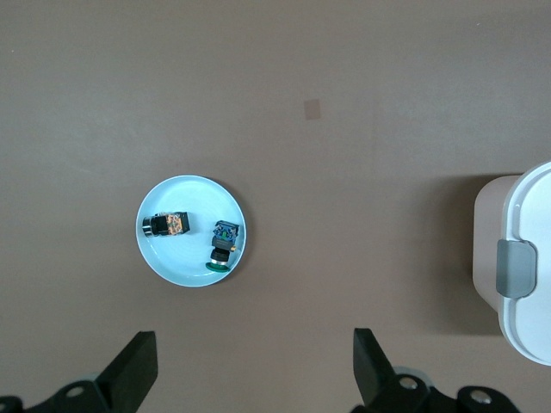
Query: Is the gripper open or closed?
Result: open
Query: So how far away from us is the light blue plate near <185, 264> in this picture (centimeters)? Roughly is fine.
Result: 57cm.
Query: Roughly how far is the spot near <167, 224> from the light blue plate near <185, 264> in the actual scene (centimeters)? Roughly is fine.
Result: 8cm.
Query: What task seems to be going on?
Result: picking or placing small objects on a plate
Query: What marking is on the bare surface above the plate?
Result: a small brownish square
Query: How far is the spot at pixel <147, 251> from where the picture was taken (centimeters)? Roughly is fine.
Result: 56cm.
